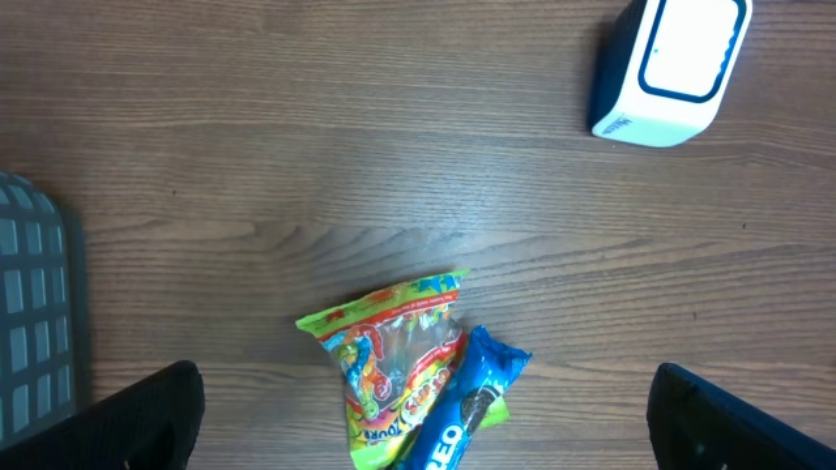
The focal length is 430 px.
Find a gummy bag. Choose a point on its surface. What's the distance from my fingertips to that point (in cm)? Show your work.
Where the fingertips would meet: at (416, 386), depth ~ 9.5 cm
Gummy bag: at (389, 334), depth ~ 32.9 cm
Ahead = object depth - fingertip depth = 32.9 - 9.5 = 23.4 cm
Right of the fingertips ~ -2.3 cm
Down from the fingertips ~ 4.3 cm
Total distance = sqrt(ahead**2 + right**2 + down**2) = sqrt(23.4**2 + (-2.3)**2 + 4.3**2) = 23.9 cm
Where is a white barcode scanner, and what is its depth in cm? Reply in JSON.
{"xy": [666, 60], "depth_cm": 34.3}
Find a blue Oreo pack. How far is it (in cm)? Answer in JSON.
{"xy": [491, 367], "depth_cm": 33.9}
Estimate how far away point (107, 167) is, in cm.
36.4
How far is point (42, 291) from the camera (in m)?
0.29
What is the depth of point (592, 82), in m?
0.41
